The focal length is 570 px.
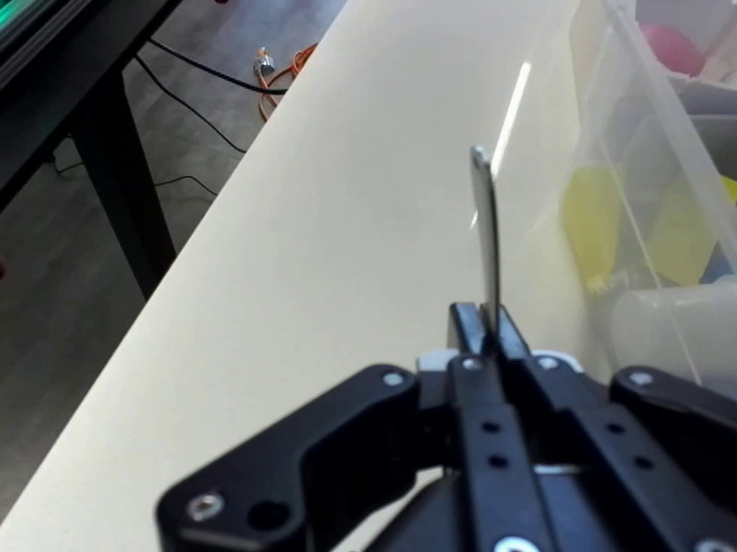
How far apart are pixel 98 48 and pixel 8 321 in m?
0.87

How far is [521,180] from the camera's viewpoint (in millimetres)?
320

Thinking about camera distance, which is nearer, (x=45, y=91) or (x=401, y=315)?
(x=401, y=315)

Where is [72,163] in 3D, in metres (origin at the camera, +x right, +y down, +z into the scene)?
(-0.702, -0.268, 1.349)

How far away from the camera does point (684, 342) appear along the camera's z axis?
0.670 ft

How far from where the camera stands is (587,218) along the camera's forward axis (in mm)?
273

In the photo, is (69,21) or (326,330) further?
(69,21)

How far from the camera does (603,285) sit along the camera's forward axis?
26.3 centimetres

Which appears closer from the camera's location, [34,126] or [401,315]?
[401,315]

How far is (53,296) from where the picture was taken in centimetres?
117.0

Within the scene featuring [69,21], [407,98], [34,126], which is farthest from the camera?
[69,21]

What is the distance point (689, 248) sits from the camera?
194 mm

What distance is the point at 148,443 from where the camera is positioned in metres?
0.22

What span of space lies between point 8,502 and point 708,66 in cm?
115.6

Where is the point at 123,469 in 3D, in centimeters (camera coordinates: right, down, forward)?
(-9.3, 7.4, 21.5)

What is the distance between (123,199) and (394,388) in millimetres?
742

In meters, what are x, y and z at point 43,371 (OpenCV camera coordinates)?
(-0.621, 0.184, 1.089)

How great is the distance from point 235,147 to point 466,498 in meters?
1.45

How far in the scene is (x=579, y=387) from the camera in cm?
11.8

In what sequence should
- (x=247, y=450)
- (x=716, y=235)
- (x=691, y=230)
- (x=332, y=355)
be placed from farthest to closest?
(x=332, y=355) > (x=691, y=230) > (x=716, y=235) > (x=247, y=450)

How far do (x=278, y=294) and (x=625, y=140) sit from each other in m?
0.16

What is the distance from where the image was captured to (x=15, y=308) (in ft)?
3.77

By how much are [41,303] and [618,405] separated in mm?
1273
